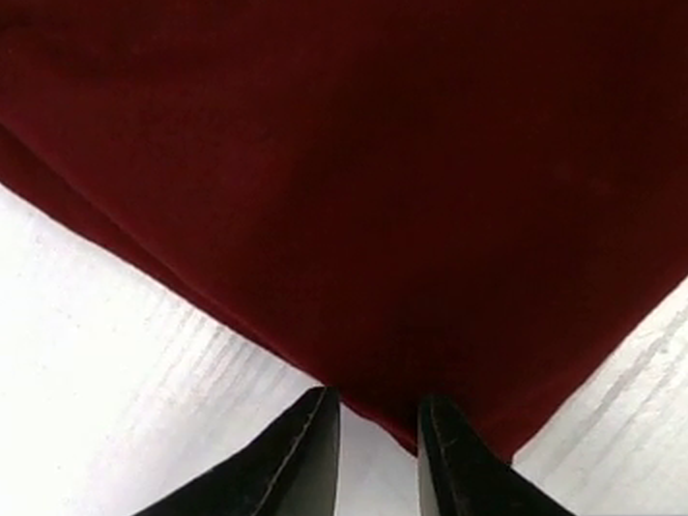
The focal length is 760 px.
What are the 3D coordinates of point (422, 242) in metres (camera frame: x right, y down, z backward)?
(0.016, -0.003, -0.154)

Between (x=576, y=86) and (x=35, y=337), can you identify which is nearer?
(x=576, y=86)

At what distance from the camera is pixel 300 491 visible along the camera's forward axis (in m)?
0.11

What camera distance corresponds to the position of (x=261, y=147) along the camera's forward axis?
15.0cm

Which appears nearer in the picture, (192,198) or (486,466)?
(486,466)

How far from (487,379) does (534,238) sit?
3.1 cm

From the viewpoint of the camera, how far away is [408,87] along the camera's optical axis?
0.482 feet

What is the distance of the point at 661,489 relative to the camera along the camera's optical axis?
0.16 m

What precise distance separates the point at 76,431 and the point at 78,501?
1.9cm

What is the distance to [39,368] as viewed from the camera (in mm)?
178

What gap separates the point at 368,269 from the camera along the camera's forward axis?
0.16 meters

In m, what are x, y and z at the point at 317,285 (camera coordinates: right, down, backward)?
(-0.005, 0.006, -0.157)

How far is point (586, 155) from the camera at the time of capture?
0.479ft

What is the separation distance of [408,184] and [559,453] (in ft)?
0.23

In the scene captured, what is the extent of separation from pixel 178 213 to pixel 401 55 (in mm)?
53

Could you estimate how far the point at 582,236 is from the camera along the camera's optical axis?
14.9 centimetres

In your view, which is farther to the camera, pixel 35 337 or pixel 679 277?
pixel 35 337

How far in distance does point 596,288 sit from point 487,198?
1.15 inches

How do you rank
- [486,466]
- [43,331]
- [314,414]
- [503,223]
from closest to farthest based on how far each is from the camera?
[486,466], [314,414], [503,223], [43,331]

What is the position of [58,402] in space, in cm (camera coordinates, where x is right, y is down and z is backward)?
(-6.6, 3.4, -17.9)

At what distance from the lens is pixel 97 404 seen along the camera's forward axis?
178mm

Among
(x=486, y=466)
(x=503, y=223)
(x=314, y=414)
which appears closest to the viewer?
(x=486, y=466)
